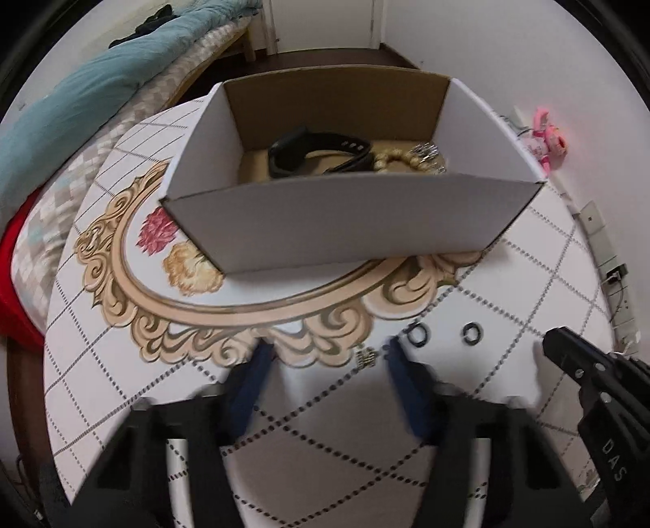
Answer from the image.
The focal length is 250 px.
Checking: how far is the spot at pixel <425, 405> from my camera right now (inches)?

2.8 in

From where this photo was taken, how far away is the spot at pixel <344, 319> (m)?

0.130 m

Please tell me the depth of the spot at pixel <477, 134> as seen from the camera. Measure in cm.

12.2 cm

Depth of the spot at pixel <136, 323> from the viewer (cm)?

12.9 cm

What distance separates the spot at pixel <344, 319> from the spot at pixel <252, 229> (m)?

0.065 m

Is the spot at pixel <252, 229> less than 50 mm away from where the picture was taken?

no

